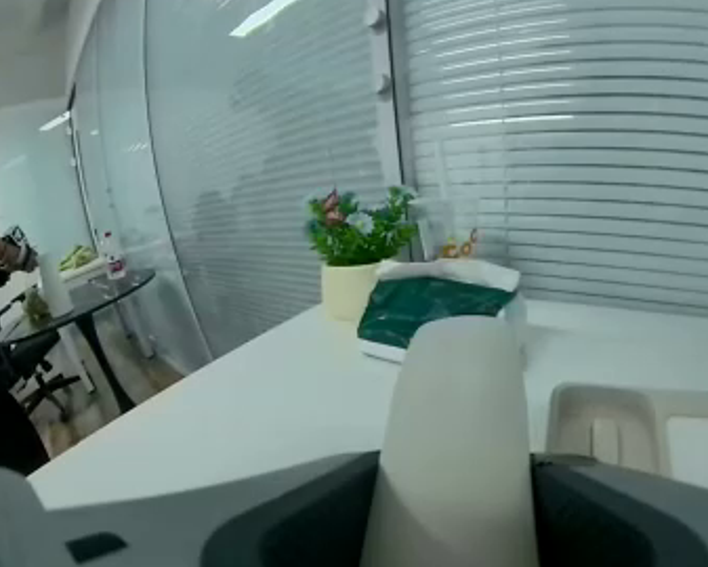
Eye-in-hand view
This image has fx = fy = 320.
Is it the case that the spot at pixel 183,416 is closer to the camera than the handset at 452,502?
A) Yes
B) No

B)

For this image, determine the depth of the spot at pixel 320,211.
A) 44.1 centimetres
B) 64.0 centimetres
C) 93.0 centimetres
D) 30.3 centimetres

A)

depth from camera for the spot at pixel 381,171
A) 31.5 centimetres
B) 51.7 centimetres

B)

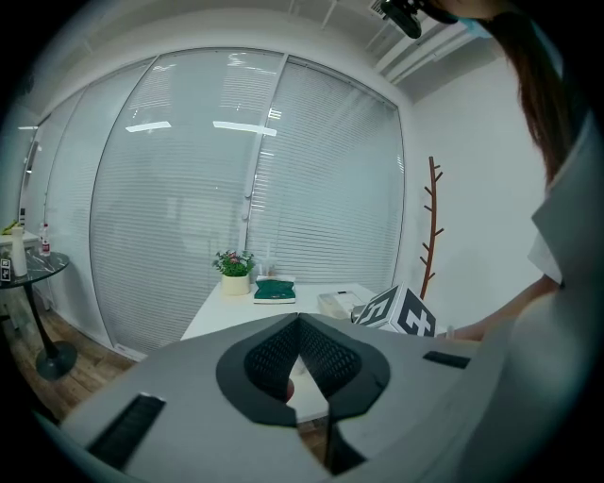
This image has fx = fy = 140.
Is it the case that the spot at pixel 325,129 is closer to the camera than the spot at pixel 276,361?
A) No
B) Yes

A)

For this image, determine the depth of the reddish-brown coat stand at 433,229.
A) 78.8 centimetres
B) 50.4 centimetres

A)

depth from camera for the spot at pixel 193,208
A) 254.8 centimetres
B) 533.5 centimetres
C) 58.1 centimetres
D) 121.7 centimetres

C)

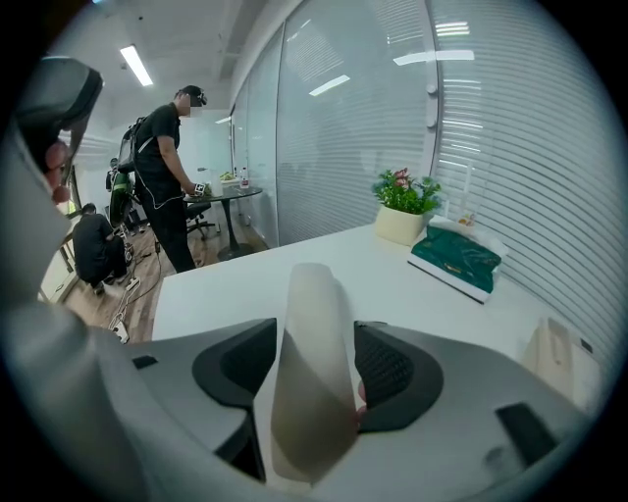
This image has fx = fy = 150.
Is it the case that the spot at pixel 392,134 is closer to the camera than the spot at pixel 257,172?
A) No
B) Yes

B)

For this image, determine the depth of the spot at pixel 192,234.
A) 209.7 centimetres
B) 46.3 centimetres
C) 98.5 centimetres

A)

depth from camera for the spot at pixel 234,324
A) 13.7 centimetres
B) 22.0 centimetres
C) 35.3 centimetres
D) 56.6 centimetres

A)

